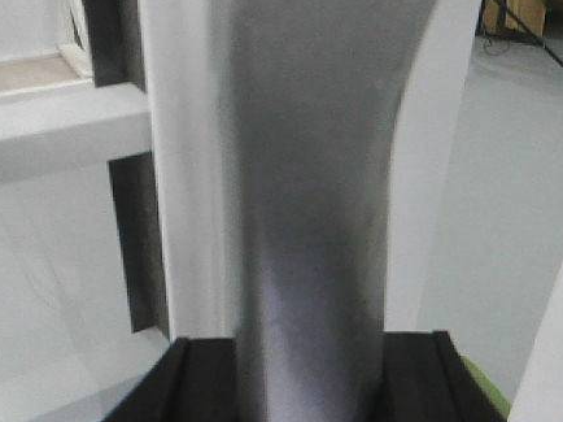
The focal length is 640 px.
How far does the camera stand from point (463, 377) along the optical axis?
9.6 centimetres

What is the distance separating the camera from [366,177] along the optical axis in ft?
0.30

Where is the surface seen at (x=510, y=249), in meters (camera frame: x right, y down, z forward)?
(0.628, 0.107, 1.734)

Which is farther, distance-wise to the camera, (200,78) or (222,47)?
(200,78)

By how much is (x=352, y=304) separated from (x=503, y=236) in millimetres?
1801

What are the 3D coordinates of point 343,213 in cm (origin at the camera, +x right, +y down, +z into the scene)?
(0.9, 0.0, 9.2)

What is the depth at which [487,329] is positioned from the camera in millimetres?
1484

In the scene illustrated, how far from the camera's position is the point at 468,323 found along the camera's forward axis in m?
1.50

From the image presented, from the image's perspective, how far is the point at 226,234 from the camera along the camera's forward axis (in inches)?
3.83

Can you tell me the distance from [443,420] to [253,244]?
0.117ft

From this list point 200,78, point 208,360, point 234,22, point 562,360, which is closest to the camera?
point 234,22

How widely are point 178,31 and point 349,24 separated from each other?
148 mm

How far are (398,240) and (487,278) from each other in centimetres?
142.0

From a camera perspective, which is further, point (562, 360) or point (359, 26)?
point (562, 360)

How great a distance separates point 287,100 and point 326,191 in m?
0.01

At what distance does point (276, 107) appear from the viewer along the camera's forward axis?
0.276 ft

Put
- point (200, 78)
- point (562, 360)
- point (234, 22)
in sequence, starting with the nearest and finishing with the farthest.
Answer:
point (234, 22) → point (200, 78) → point (562, 360)

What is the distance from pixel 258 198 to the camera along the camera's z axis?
0.09 m

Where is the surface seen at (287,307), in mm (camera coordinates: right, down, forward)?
(1, 14, 95)

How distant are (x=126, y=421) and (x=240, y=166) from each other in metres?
0.04

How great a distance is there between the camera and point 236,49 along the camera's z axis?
0.08 metres

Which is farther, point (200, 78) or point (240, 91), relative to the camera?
point (200, 78)

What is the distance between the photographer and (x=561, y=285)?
39.7cm
